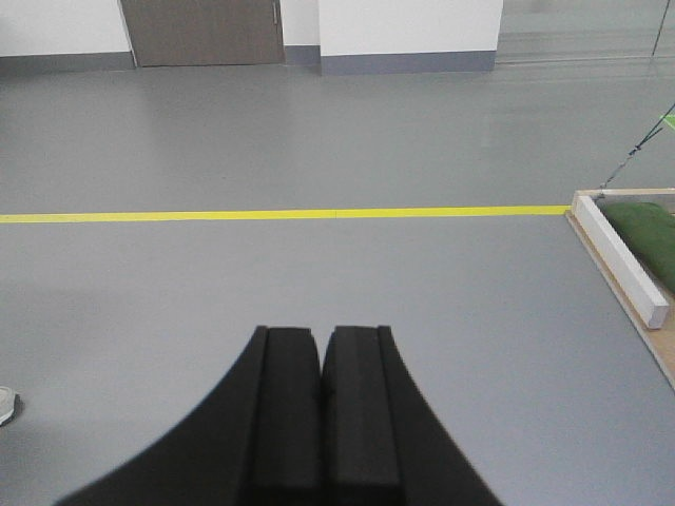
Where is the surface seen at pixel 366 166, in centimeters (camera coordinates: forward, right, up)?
(203.3, 16.1, 24.6)

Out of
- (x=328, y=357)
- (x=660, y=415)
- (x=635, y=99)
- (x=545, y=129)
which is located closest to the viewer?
(x=328, y=357)

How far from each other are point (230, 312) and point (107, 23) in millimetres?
2426

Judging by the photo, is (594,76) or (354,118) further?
(594,76)

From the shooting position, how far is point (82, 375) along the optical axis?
1243mm

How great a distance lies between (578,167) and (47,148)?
2.192m

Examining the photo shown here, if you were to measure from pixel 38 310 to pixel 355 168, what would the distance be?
116.9 centimetres

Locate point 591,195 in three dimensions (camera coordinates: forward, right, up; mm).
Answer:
(1614, 816, 103)

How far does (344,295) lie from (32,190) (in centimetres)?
135.5

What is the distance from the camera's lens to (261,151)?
7.156 ft

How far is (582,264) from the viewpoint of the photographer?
4.860 feet

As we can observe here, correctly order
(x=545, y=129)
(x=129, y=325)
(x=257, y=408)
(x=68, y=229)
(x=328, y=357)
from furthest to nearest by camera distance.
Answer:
1. (x=545, y=129)
2. (x=68, y=229)
3. (x=129, y=325)
4. (x=328, y=357)
5. (x=257, y=408)

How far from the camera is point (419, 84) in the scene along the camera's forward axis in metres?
2.727

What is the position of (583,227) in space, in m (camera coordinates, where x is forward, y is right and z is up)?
(1.581, 0.778, 0.006)

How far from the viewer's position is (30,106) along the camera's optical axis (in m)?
2.760

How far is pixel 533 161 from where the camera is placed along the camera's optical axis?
1.986 metres

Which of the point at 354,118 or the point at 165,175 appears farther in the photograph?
the point at 354,118

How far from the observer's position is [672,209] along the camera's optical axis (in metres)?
1.618

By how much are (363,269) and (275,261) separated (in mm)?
264

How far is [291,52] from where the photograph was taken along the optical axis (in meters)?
3.073

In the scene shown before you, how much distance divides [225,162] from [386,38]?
124.3cm

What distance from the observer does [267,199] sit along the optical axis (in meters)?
1.859

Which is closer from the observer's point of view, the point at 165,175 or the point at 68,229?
the point at 68,229
